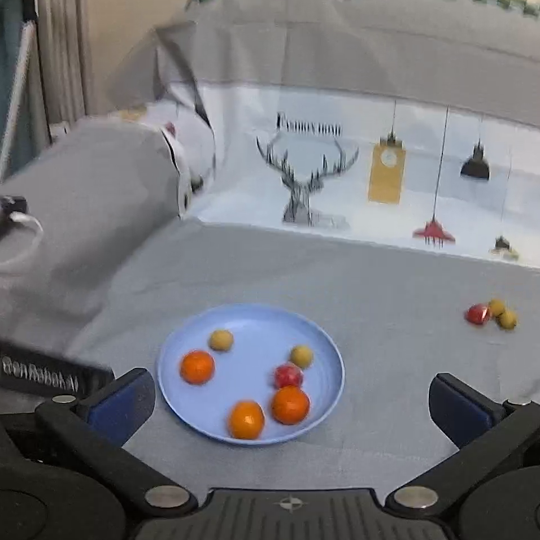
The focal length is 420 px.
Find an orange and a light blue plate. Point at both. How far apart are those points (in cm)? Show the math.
Orange: pixel (289, 403), depth: about 39.6 cm
Light blue plate: pixel (267, 334), depth: about 50.3 cm
Difference in the image plane: about 5.9 cm
Depth difference = 50.3 - 39.6 = 10.7 cm
Straight-line distance = sqrt(difference in the image plane^2 + depth difference^2) = sqrt(5.9^2 + 10.7^2) = 12.2 cm
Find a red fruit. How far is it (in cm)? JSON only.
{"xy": [286, 374], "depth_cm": 43.3}
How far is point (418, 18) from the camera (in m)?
0.650
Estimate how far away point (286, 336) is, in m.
0.498
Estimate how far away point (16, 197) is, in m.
0.413
